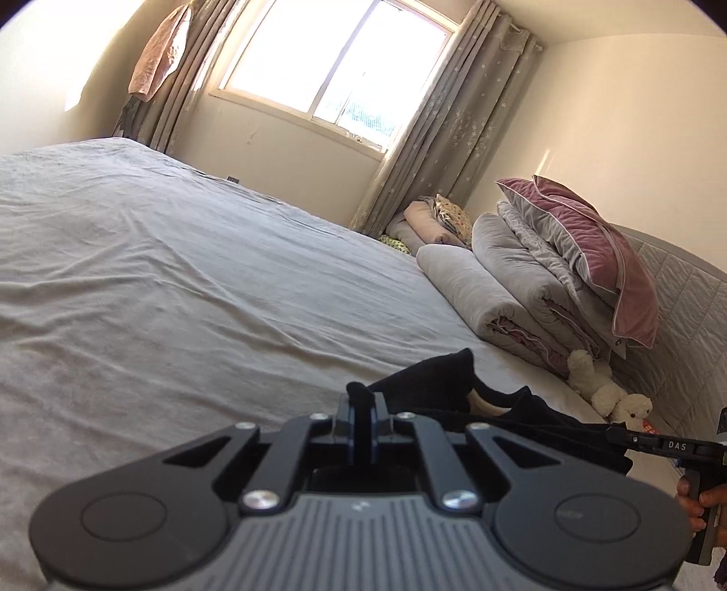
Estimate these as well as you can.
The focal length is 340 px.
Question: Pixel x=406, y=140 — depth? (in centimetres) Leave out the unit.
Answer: 210.7

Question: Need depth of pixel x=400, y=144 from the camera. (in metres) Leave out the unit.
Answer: 2.117

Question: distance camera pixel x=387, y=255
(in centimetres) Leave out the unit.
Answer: 127.0

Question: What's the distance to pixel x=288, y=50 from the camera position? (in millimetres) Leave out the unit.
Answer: 1865

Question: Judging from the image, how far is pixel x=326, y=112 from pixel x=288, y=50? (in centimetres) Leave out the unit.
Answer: 60.8

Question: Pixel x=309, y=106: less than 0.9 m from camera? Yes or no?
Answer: no

